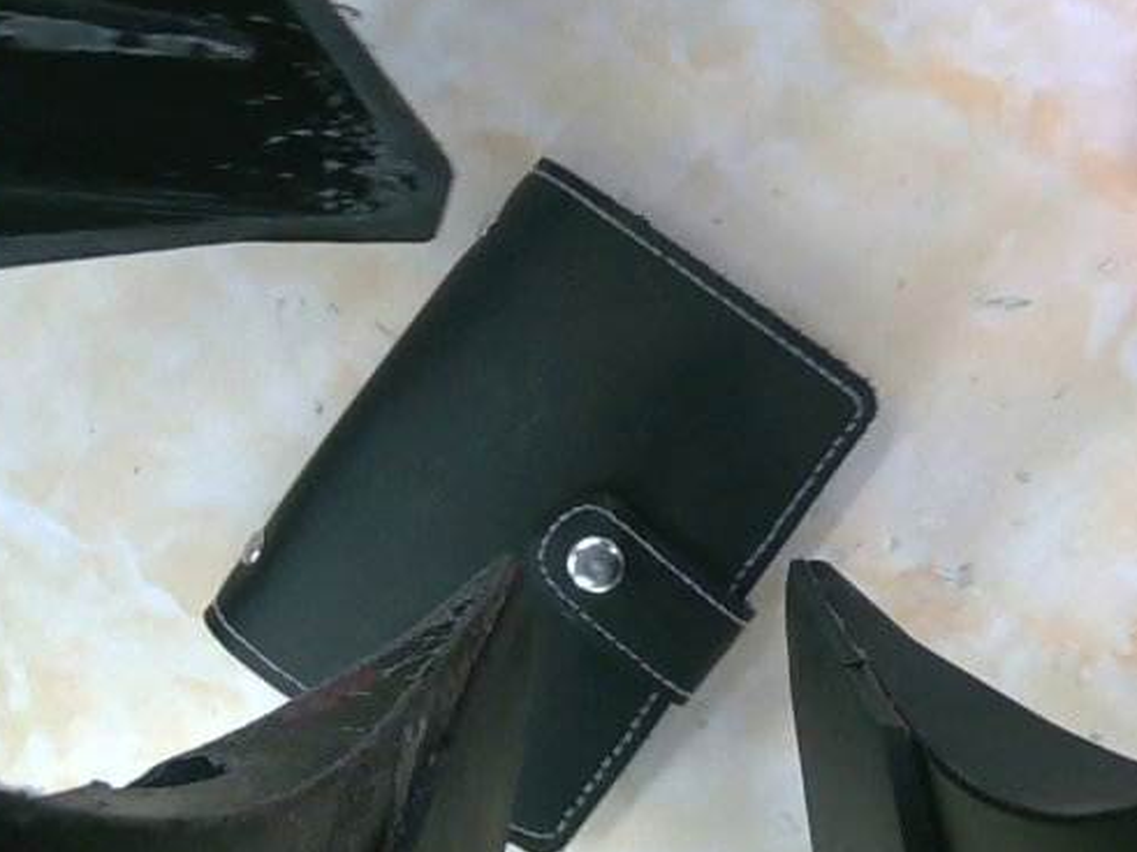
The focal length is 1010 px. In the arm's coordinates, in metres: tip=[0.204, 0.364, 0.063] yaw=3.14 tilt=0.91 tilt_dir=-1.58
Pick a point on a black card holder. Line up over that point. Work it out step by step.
Black card holder: pixel (605, 427)
Spot straight below the gripper: (666, 564)
Error right in the picture ≈ -0.011 m
Error up in the picture ≈ 0.024 m
Picture right, in the arm's axes = (cos(yaw), sin(yaw)) = (cos(3.14), sin(3.14)) = (-1.000, 0.002)
Picture up, in the arm's axes = (-sin(yaw), cos(yaw)) = (-0.002, -1.000)
Move = error right · picture right + error up · picture up = -0.011 · (-1.000, 0.002) + 0.024 · (-0.002, -1.000) = (0.011, -0.024) m
Goal = tip + move = (0.204, 0.364) + (0.011, -0.024) = (0.215, 0.340) m
Length of the move = √(0.011² + (-0.024)²) = 0.026 m
Already lined up (within 0.02 m)? 0.026 ≥ 0.02, so no
